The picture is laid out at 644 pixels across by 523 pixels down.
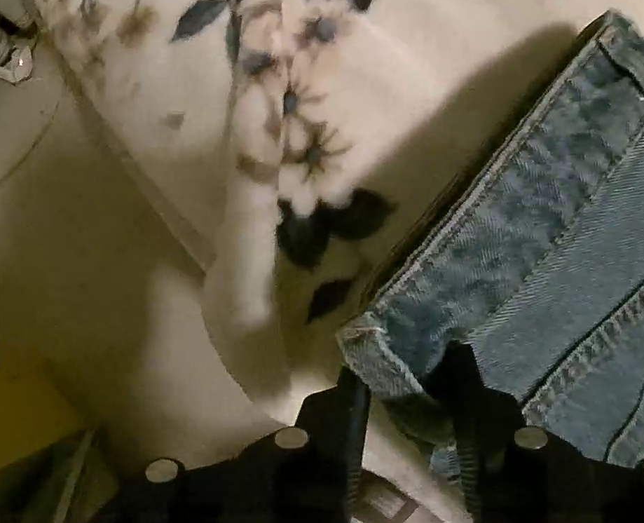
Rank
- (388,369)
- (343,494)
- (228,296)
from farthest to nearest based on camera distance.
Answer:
(228,296) > (388,369) > (343,494)

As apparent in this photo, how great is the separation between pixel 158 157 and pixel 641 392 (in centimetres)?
27.8

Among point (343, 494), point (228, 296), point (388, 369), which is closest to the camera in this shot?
point (343, 494)

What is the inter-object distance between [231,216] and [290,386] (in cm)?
9.1

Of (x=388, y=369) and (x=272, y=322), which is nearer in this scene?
(x=388, y=369)

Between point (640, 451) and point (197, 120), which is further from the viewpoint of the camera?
point (197, 120)

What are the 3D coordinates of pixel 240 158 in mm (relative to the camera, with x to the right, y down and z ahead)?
(-40, -48, 197)

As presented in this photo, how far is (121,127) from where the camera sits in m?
0.235

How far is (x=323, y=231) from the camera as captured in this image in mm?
216

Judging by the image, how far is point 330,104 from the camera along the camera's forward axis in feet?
0.707

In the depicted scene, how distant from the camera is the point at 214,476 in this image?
0.249ft

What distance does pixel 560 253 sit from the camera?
14.4 cm

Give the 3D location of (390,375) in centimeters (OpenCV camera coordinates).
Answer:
(1.8, 3.2, 11.5)

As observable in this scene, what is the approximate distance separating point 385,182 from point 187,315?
0.602 meters

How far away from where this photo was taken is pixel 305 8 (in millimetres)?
207

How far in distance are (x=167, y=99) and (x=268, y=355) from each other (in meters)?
0.155

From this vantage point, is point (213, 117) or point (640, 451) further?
point (213, 117)

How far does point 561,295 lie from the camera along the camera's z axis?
0.144 meters

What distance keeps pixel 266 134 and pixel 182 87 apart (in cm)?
7.5

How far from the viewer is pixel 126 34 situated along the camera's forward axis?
22.8 cm

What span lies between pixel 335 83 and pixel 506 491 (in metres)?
0.204

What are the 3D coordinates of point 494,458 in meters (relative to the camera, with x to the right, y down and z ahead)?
(0.033, 0.041, 0.074)

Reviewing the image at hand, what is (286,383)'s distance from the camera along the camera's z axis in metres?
0.216
